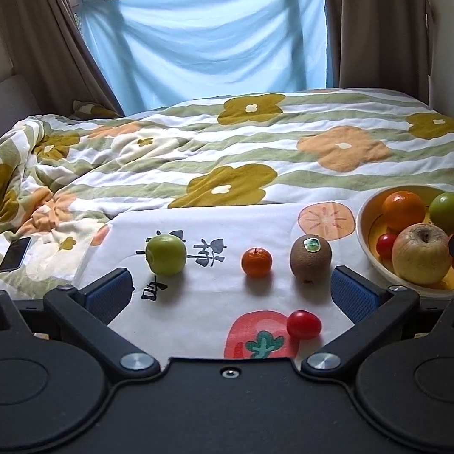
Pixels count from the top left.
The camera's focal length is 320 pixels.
1. I'd like to know which is nearer the camera: the kiwi or the cherry tomato @ x=303, y=324. Reply in plain English.
The cherry tomato is closer.
2. Give your best guess for how wide the kiwi is. Reply in plain English.
48 mm
3. Do you know how wide the green fruit @ x=166, y=252 is? Reply in plain English.
Something like 51 mm.
4. Quick one: depth of the green fruit @ x=166, y=252? Reply in plain English.
The green fruit @ x=166, y=252 sits about 380 mm away.
